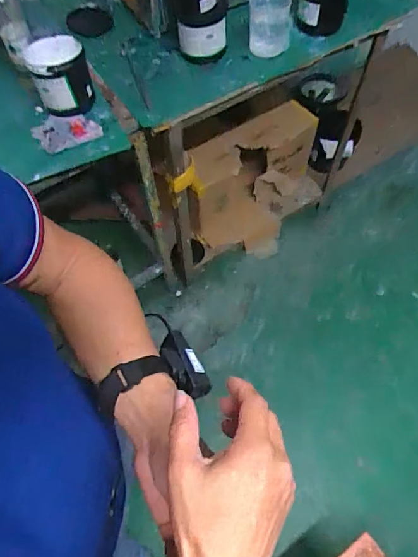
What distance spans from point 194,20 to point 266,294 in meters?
0.989

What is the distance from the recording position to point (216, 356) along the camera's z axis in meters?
1.530

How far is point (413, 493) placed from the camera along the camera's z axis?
1.306 m

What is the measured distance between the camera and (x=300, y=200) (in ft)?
6.068

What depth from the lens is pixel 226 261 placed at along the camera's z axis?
1.687 meters

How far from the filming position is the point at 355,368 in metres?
1.566

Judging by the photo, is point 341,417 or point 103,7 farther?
point 341,417

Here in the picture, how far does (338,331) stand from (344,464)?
493mm

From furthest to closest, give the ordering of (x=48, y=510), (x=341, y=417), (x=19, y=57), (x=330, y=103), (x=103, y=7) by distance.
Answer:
(x=330, y=103), (x=341, y=417), (x=103, y=7), (x=19, y=57), (x=48, y=510)

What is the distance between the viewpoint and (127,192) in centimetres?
164.4

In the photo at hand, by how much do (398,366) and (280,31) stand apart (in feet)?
3.938

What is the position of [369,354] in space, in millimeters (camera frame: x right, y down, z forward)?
(614, 290, 1590)

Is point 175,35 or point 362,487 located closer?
point 175,35

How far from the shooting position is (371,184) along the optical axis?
1823mm

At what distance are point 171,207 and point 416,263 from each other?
1.084m

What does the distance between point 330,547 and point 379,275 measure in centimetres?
100.0

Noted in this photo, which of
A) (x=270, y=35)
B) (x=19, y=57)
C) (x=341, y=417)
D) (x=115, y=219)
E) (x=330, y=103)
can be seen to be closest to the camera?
(x=19, y=57)

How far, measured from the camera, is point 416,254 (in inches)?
67.75

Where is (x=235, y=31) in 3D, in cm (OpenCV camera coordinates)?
(7.0, -64.8, 109.0)

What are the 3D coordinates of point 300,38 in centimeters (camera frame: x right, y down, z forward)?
(22.8, -60.2, 104.4)

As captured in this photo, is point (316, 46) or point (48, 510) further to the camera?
point (316, 46)

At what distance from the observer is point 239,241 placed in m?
1.717

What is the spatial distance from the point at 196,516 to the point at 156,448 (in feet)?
0.311
